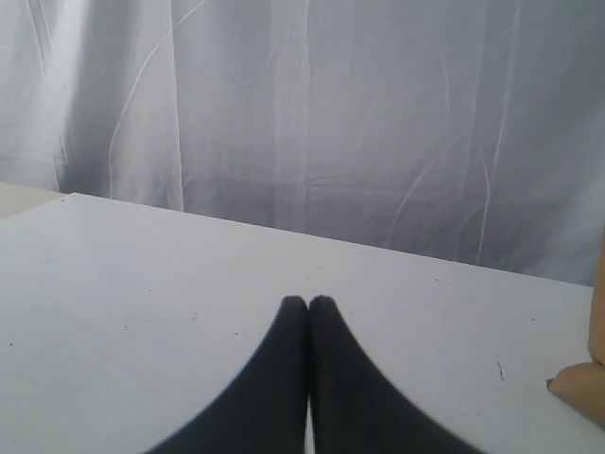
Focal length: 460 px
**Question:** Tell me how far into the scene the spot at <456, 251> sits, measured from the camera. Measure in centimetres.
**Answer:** 82.3

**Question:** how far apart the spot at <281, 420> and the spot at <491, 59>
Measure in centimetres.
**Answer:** 75.0

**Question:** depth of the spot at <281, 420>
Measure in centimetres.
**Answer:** 6.6

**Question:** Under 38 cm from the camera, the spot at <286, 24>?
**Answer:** Nope

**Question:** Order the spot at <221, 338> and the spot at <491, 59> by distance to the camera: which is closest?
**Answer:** spot at <221, 338>

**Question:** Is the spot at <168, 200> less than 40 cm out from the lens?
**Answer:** Nope

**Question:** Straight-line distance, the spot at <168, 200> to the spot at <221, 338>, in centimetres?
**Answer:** 49.1

